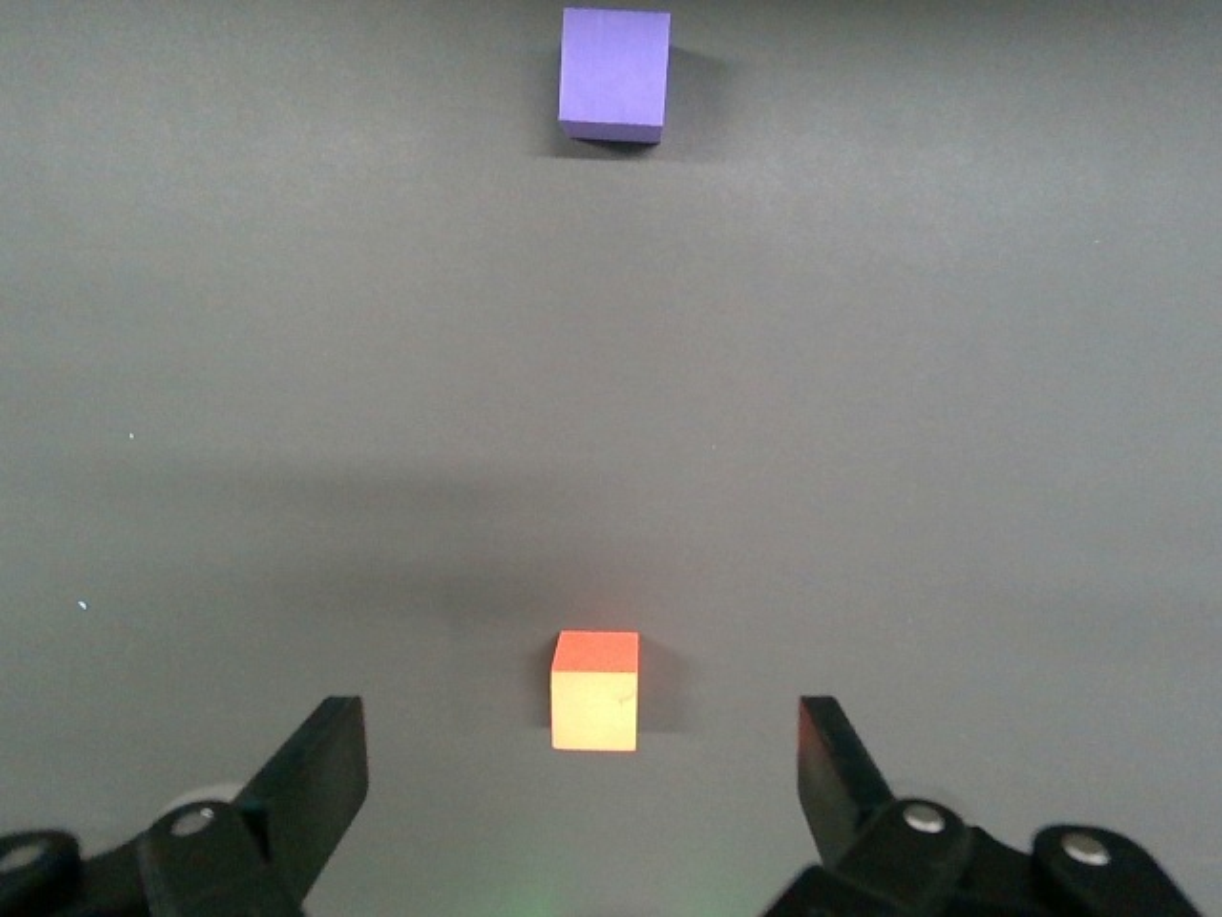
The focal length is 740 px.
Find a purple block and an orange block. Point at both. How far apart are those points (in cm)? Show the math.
Purple block: pixel (613, 48), depth ≈ 41.6 cm
Orange block: pixel (596, 663), depth ≈ 52.5 cm
Offset in the image plane ≈ 37.8 cm
Depth offset = 52.5 − 41.6 = 10.9 cm
Distance = √(offset in the image plane² + depth offset²) = √(37.8² + 10.9²) = 39.3 cm
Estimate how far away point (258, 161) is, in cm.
49.6
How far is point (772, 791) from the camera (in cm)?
59.7
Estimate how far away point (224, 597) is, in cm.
57.4
